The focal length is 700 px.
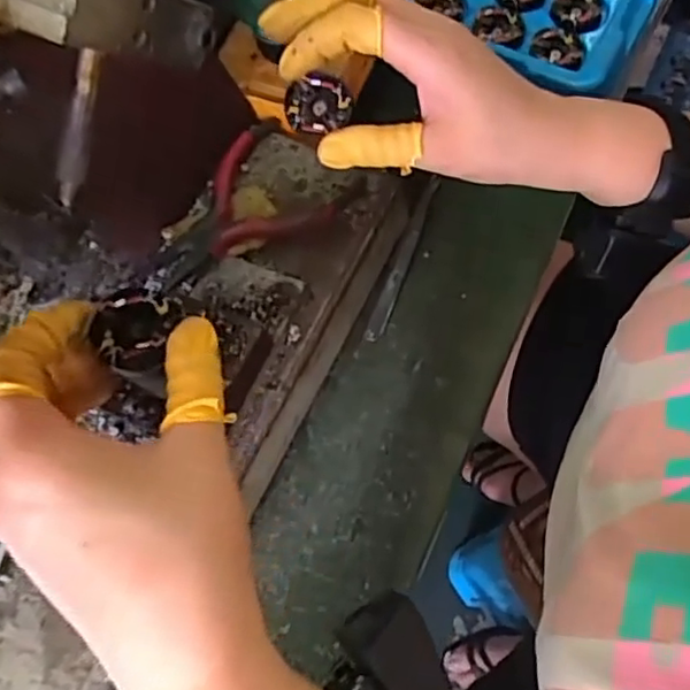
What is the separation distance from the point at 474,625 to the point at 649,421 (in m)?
0.862

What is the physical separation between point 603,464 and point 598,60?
237mm

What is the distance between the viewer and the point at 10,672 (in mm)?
336

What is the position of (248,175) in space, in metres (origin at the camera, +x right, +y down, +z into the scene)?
(-0.045, -0.093, 0.403)

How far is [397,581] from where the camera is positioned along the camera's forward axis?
36.4cm

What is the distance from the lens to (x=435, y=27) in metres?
0.326

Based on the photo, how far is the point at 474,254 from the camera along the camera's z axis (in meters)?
0.408

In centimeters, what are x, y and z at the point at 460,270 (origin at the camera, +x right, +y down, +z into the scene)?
(7.2, -4.4, 40.9)

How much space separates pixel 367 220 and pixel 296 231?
0.037m

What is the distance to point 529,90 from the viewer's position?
33.8cm

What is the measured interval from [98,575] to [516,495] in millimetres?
687

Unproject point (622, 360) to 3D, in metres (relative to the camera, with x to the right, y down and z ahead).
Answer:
(0.131, 0.007, 0.307)

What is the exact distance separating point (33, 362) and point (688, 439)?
0.240 meters

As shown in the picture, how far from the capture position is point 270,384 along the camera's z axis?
0.359 m

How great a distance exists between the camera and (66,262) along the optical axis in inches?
9.31

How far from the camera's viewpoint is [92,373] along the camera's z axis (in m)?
0.307

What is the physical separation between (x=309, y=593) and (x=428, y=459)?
8.8cm

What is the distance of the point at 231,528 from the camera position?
0.245 m
